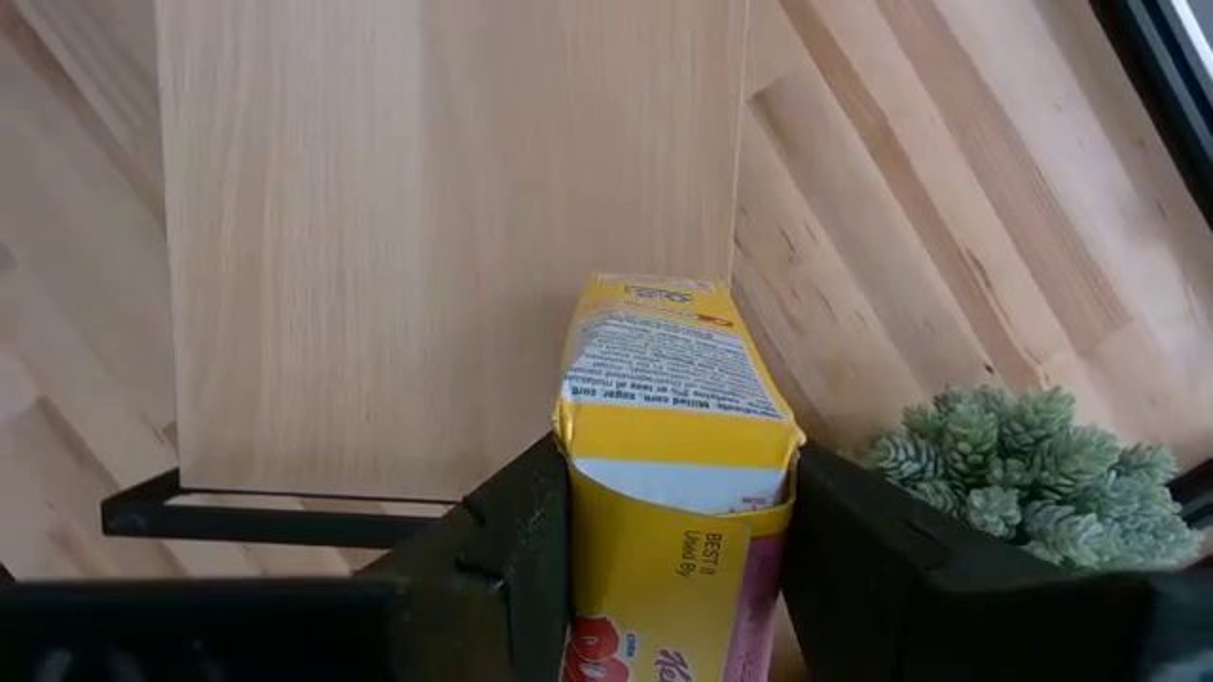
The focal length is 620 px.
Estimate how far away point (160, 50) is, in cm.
20.6
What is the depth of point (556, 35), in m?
0.202
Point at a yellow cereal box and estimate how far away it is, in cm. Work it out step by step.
Location: (679, 436)
Endpoints: (573, 478), (787, 478)
Span in the image = 787 − 573 = 214 px
True span ≈ 3.0 cm
Depth = focal length × true span / span in the image = 620 × 3.0 / 214 = 8.7 cm
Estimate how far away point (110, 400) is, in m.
0.372
